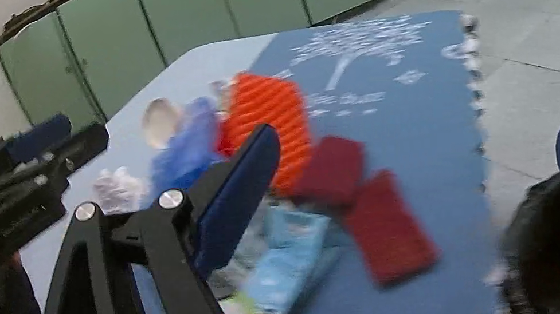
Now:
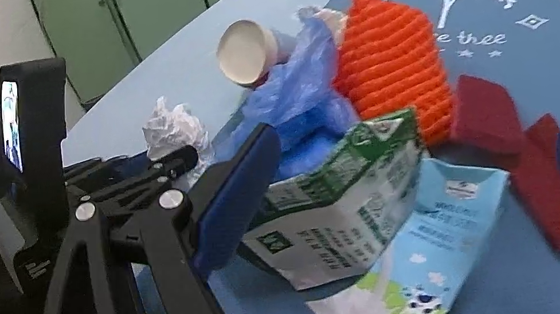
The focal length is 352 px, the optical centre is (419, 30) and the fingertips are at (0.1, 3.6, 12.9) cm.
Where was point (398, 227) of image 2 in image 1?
[258, 257]
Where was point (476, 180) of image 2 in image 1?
[309, 224]
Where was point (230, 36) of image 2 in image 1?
[153, 111]
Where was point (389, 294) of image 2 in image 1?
[247, 306]
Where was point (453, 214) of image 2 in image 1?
[294, 249]
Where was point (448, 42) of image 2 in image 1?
[333, 103]
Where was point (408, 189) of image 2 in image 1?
[264, 230]
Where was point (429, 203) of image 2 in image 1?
[278, 240]
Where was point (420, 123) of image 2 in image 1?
[276, 180]
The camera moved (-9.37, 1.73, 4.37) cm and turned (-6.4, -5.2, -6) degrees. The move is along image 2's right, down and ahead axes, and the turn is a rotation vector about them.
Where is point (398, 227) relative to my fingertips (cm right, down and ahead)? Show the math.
In image 1: (258, 257)
Lens distortion: too large to triangulate
Estimated depth ~ 16.3 cm
Right of the camera ~ -1.1 cm
Down from the camera ~ 10.3 cm
From the fingertips = (right, down, depth) - fingertips = (-1.1, 10.3, 16.3) - (0.1, 3.6, 12.9) = (-1.2, 6.7, 3.4) cm
Between the fingers? no
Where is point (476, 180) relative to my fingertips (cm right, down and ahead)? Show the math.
In image 1: (309, 224)
Lens distortion: too large to triangulate
Estimated depth ~ 16.5 cm
Right of the camera ~ 2.8 cm
Down from the camera ~ 7.6 cm
From the fingertips = (right, down, depth) - fingertips = (2.8, 7.6, 16.5) - (0.1, 3.6, 12.9) = (2.7, 4.0, 3.6) cm
Between the fingers? no
